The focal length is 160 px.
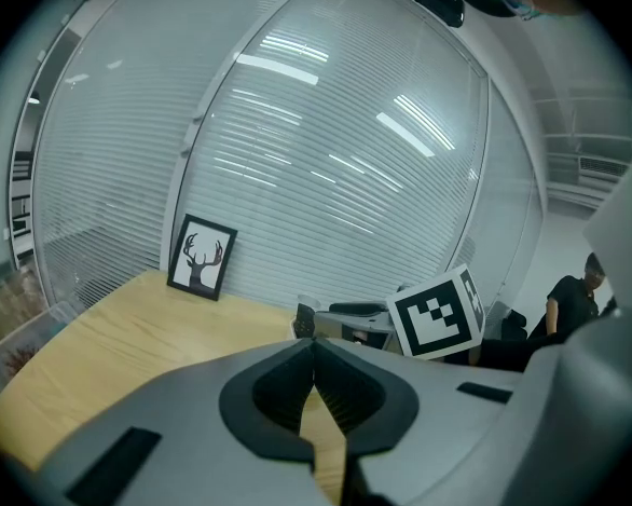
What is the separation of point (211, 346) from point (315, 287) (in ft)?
1.22

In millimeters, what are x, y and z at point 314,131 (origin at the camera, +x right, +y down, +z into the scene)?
(-5, -361, 416)

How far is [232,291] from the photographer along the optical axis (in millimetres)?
501

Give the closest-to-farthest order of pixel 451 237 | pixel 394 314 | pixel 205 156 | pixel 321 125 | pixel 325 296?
pixel 394 314, pixel 205 156, pixel 321 125, pixel 325 296, pixel 451 237

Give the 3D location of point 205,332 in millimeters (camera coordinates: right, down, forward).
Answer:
(-239, 172, 291)

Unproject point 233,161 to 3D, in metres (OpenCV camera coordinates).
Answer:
(-0.232, -0.259, 0.395)

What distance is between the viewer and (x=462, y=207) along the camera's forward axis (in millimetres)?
621

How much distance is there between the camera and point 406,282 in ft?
2.17

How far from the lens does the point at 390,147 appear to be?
47.5 cm

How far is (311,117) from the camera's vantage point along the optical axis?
400 mm

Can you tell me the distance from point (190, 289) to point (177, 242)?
13.5cm

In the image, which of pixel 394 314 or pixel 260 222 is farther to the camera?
pixel 260 222

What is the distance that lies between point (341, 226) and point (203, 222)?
0.41 meters

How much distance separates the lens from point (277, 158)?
1.381 ft

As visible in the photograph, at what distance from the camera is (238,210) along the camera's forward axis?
1.443 ft

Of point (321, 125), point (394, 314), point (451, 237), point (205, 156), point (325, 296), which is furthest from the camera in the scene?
point (451, 237)

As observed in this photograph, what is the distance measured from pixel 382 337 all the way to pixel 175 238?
0.56 metres

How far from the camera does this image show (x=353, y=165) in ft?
1.55

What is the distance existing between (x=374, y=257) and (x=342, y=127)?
45.4 cm

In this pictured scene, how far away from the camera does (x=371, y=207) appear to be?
1.726 feet

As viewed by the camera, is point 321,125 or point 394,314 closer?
point 394,314

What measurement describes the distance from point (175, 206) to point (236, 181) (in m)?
0.19

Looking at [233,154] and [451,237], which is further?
[451,237]
